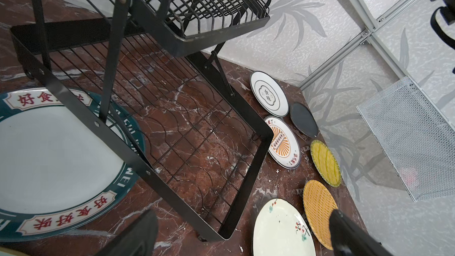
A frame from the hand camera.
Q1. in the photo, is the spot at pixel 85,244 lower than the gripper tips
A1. Yes.

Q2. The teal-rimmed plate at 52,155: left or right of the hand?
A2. In the photo, the teal-rimmed plate at 52,155 is found to the left of the gripper.

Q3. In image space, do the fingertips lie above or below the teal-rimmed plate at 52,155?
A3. In the picture, the fingertips are below the teal-rimmed plate at 52,155.

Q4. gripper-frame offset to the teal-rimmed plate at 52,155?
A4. The fingertips will meet the teal-rimmed plate at 52,155 after a gripper-frame move of 26.9 centimeters to the left, 6.0 centimeters down and 13.3 centimeters forward.

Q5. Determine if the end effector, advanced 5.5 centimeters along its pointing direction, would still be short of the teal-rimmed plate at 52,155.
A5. yes

